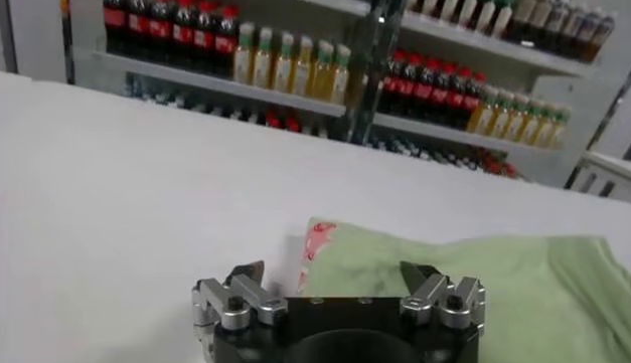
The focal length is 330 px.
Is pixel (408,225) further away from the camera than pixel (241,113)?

No

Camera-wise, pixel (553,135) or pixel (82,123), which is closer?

Pixel (82,123) is nearer the lens.

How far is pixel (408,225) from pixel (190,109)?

~3.7 feet

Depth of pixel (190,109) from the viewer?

4.2 feet, roughly.

